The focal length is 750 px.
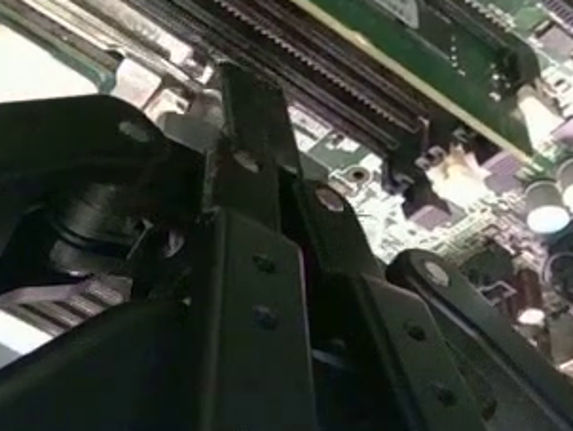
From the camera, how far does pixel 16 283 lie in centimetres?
10.1

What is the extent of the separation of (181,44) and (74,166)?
0.062m

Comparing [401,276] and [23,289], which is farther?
[401,276]

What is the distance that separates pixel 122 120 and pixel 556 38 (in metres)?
0.085

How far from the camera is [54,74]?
0.516ft

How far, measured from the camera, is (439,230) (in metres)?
0.189

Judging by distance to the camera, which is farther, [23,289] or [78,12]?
[78,12]

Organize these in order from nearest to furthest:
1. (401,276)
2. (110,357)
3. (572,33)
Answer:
(110,357)
(401,276)
(572,33)

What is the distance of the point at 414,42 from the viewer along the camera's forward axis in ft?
0.404

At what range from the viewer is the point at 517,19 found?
146 mm

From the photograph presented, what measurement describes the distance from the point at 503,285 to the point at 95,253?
11.4cm

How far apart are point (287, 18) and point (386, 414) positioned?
3.32 inches

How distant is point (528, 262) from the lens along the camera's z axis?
19.3 centimetres

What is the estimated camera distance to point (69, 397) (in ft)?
0.228

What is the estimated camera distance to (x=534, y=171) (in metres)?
0.173

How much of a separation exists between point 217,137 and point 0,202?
45 millimetres

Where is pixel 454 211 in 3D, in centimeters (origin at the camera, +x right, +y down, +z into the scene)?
(3.9, -0.1, 18.4)

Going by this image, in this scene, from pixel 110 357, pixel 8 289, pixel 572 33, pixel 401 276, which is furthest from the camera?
pixel 572 33

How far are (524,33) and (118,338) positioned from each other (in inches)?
4.14

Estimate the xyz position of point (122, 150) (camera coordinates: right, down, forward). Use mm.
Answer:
(-25, -10, 110)

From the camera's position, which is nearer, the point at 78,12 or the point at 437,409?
the point at 437,409

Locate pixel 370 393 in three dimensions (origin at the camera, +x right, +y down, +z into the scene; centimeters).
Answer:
(0.9, 2.0, 9.0)

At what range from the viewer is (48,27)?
0.503 ft
